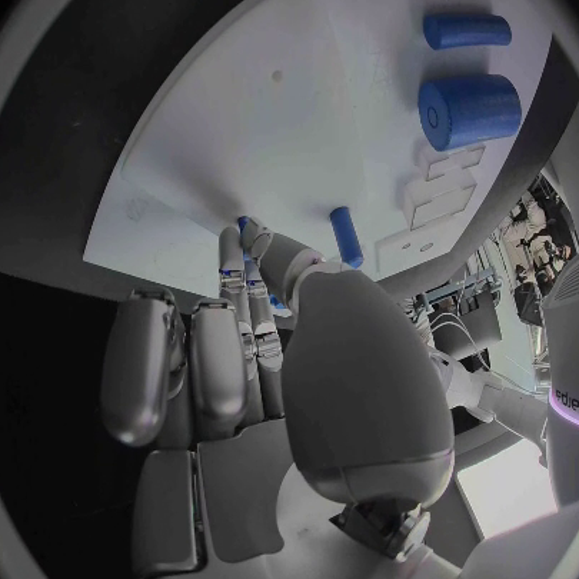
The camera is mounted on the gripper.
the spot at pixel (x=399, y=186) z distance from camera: 143mm.
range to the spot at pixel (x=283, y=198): 128mm.
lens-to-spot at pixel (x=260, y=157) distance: 97mm.
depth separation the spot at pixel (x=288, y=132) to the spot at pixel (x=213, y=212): 28mm.
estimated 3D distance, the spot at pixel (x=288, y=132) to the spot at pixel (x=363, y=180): 70mm.
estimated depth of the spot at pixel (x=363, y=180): 131mm.
